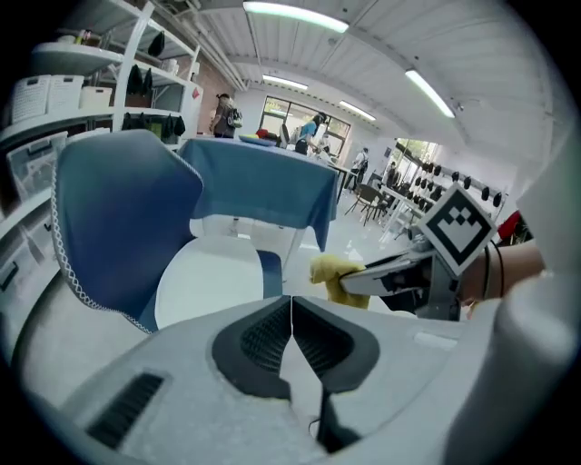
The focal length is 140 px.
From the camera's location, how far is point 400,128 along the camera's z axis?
3.063 m

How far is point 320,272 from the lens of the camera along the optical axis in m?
0.192

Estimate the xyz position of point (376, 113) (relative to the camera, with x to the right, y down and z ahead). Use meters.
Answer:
(2.642, -3.634, 3.052)

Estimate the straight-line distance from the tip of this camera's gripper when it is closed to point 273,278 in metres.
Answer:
0.371

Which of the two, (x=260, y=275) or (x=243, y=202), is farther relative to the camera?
(x=243, y=202)

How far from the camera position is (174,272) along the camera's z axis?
331 millimetres

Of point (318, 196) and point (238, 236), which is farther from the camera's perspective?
point (238, 236)

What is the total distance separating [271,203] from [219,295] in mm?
404

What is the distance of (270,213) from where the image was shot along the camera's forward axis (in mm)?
614

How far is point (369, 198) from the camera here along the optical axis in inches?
82.66

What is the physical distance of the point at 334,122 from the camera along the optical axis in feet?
13.771

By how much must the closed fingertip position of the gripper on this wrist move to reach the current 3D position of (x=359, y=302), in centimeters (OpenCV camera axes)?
(9.0, 5.1, 6.3)

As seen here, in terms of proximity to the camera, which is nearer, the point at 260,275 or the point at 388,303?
the point at 388,303

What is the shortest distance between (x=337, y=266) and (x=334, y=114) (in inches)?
236.73

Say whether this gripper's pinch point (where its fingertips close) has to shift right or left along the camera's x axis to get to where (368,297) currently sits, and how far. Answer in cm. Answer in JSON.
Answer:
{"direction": "right", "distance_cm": 10.6}

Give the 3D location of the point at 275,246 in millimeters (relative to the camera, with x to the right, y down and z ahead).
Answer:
(-143, 144, 1252)

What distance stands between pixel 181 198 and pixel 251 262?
32.0cm

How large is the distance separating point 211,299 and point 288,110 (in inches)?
230.29

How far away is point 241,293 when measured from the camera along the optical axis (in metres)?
0.358

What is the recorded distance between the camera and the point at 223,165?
46.5 cm

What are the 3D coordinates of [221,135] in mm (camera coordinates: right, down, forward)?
(-1441, -1969, 2311)

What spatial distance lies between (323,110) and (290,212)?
5.601 m

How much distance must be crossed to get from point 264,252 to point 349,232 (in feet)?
5.697

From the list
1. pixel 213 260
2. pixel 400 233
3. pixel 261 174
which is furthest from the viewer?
pixel 400 233

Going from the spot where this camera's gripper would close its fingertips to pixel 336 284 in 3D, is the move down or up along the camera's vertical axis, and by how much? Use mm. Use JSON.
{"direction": "down", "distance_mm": 26}

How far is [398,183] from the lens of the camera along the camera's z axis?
5044 mm

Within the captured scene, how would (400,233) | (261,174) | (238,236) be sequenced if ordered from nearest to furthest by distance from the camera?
(261,174)
(238,236)
(400,233)
